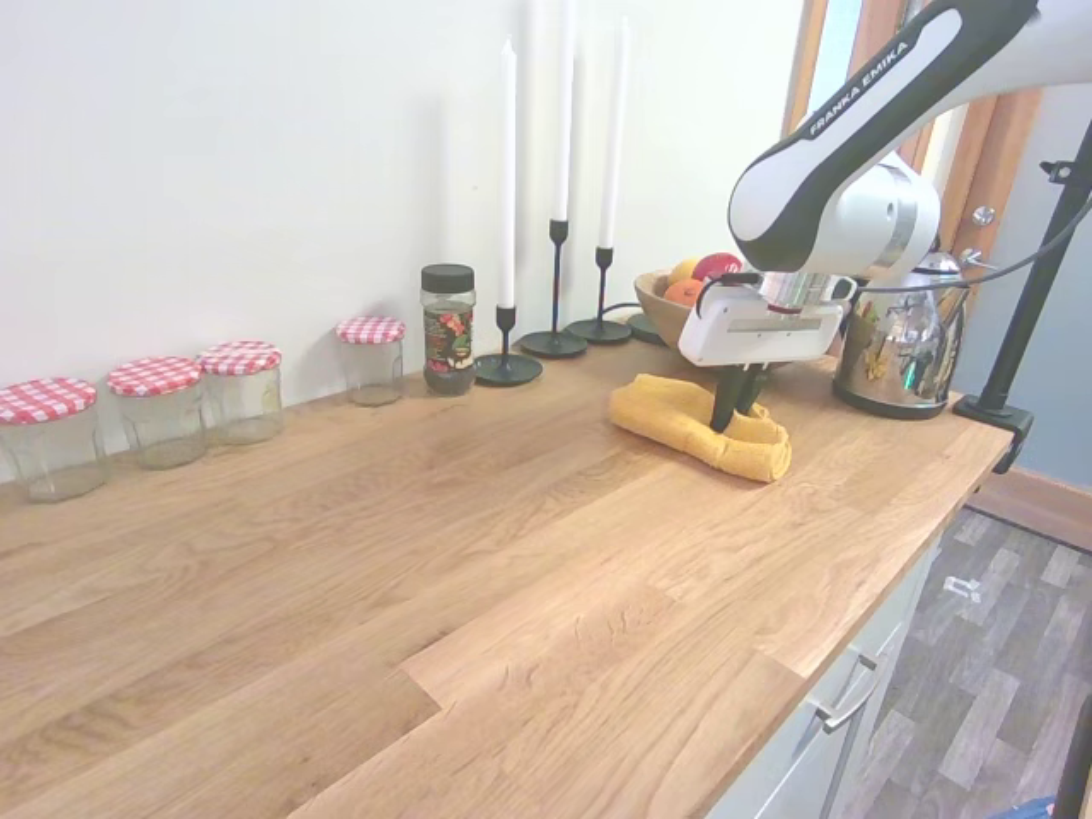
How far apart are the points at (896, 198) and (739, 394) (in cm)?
27.1
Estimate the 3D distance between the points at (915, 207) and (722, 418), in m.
0.304
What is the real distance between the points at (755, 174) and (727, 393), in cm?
27.6
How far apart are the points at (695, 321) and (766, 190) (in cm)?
17.3
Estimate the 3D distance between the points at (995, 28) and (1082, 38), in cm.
4.6
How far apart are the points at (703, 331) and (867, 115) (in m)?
0.251
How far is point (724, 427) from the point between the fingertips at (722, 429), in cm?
1.7
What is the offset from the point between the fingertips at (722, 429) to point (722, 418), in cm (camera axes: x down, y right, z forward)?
-1.2, -0.5, -1.7
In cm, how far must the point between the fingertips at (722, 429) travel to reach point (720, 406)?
3.3
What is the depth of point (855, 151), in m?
0.462
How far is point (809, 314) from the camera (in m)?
0.719
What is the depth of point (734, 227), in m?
0.556
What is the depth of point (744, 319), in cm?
68.1
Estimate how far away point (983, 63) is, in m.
0.401
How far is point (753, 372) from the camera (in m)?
0.742
